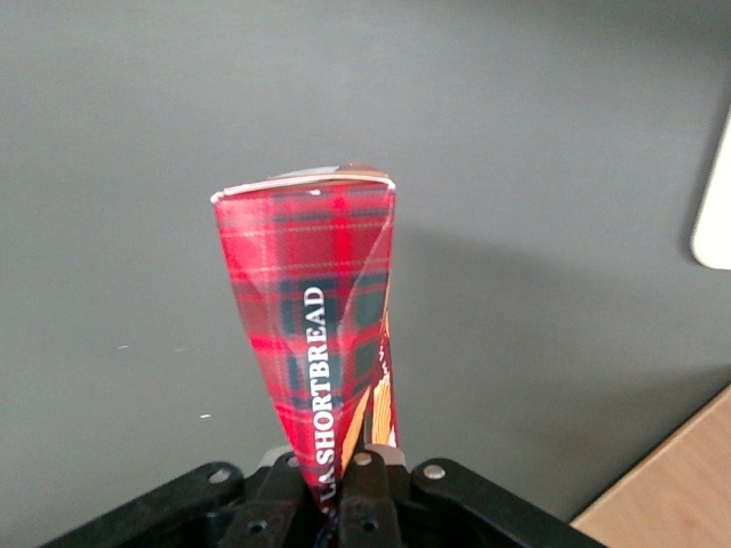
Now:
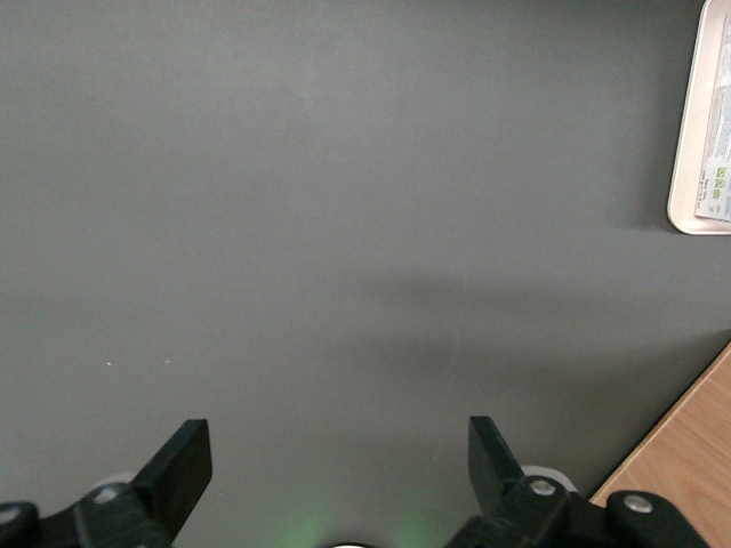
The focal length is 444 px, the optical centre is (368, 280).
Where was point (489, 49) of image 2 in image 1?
[527, 64]
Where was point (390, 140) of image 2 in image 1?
[417, 150]
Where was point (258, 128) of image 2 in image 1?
[284, 127]
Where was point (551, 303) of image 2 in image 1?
[563, 323]
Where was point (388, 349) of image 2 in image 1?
[397, 355]
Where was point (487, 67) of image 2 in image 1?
[522, 83]
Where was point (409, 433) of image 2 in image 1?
[411, 436]
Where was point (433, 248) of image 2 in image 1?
[451, 260]
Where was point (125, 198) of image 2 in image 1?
[145, 187]
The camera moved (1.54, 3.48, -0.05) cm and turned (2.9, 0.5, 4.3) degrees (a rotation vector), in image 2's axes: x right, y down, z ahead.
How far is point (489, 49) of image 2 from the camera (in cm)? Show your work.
Same point in image 1: (527, 64)
Lens distortion: small
Without the rotation = (527, 64) rotated by (-2.9, -0.5, -4.3) degrees = (504, 81)
Shift in y = 81 - 49 = 32 px
Pixels from centre = 81 - 280 = -199 px
Depth = (focal length * move down - pixels from centre * move ahead) / shift = (444 * 3.48 - (-199) * (-0.05)) / 32 = (1545.12 - 9.95) / 32 = 1535.17 / 32 = 48.0 cm
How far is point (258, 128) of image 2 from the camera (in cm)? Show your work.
Same point in image 1: (284, 127)
Lens distortion: small
Without the rotation = (284, 127) rotated by (-2.9, -0.5, -4.3) degrees = (271, 158)
Shift in y = 158 - 128 = 30 px
Pixels from centre = 158 - 280 = -122 px
Depth = (focal length * move down - pixels from centre * move ahead) / shift = (444 * 3.48 - (-122) * (-0.05)) / 30 = (1545.12 - 6.1) / 30 = 1539.02 / 30 = 51.3 cm
